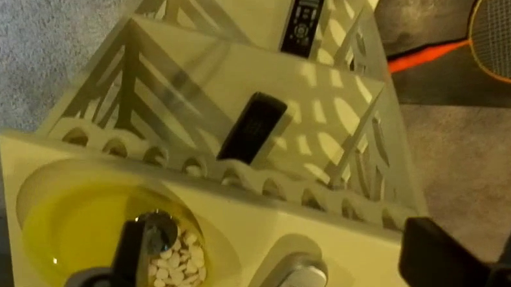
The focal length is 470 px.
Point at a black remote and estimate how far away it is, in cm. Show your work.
Location: (265, 109)
Opposite edges: (237, 122), (265, 140)
Size in pixels = sqrt((265 - 237)^2 + (140 - 122)^2) = 33 px
Physical size ≈ 5.3 cm
Depth = focal length * physical size / size in pixels = 470 * 5.3 / 33 = 75.5 cm
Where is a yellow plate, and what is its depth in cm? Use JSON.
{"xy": [72, 223], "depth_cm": 44.4}
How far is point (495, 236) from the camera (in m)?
1.874
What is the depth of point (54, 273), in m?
0.480
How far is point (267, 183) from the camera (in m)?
0.465
